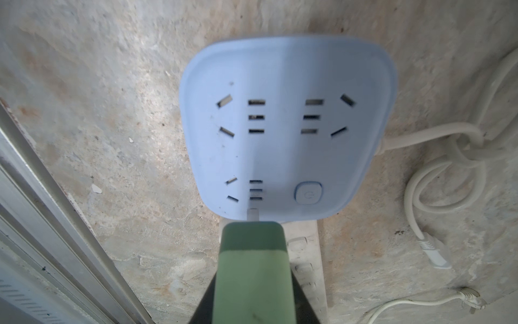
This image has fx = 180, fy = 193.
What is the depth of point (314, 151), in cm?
9.4
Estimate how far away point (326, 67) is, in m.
0.075
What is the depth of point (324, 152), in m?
0.095
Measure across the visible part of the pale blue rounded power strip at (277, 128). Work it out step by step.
Physical span ~ 10.1 cm
Edges: (184, 132), (385, 125)
Apparent span = sqrt((385 - 184)**2 + (132 - 125)**2) = 201 px
